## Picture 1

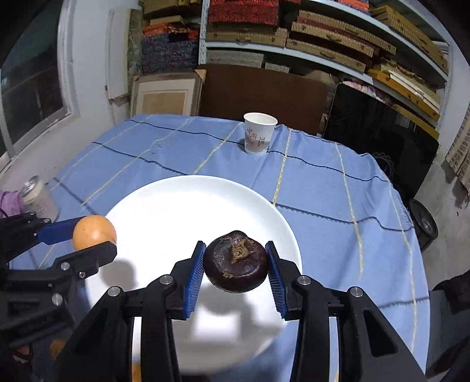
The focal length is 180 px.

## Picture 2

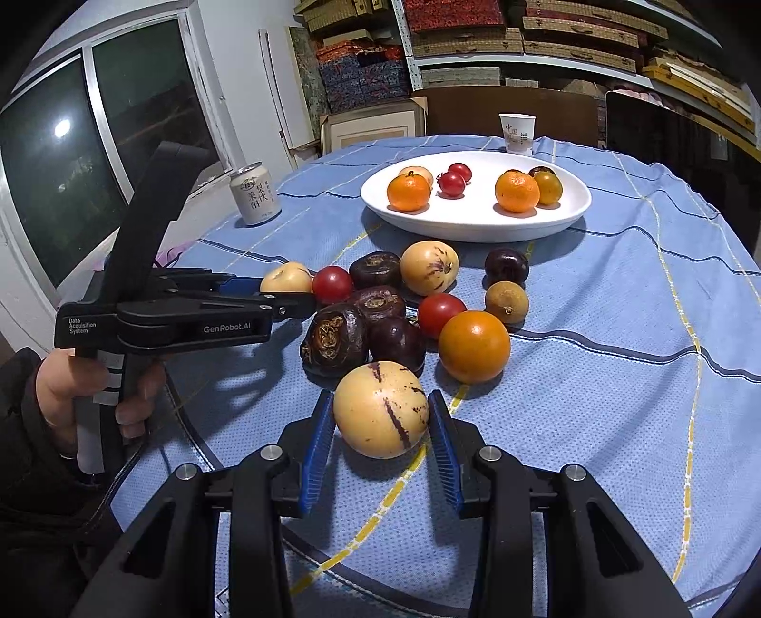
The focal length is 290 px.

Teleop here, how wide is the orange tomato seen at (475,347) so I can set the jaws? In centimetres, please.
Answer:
3.7 cm.
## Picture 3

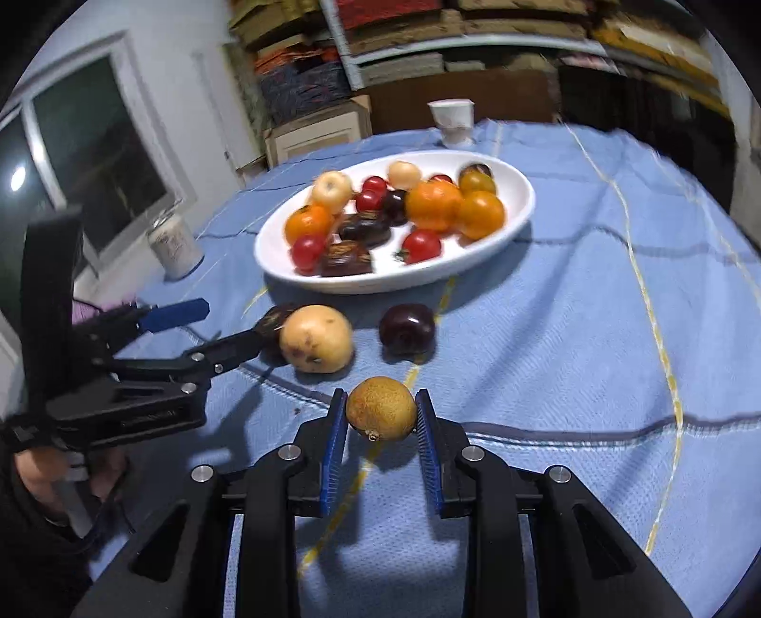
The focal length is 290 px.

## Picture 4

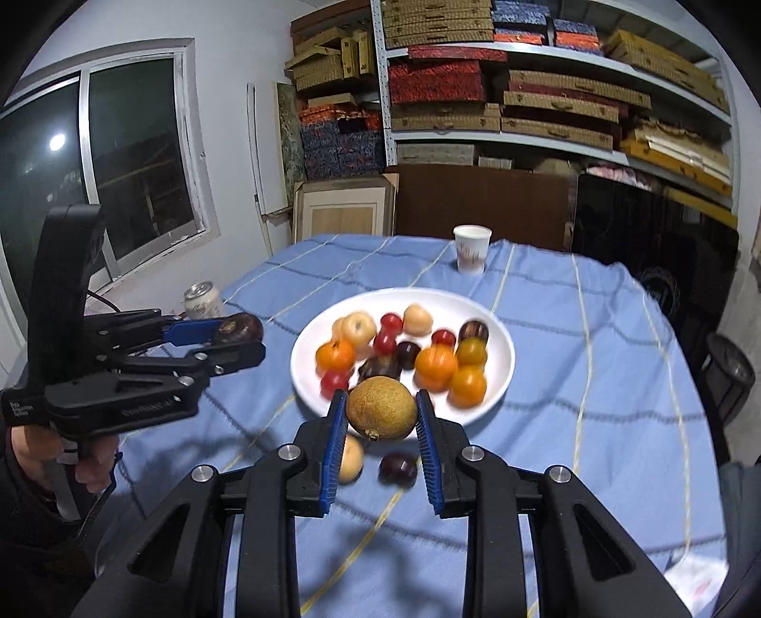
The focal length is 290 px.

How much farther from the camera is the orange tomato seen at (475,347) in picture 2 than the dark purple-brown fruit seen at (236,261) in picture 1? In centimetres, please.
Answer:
3.3 cm.
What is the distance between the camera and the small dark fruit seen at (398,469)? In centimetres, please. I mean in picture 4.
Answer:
22.2 cm.
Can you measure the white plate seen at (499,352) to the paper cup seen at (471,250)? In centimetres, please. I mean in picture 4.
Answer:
26.1 cm.
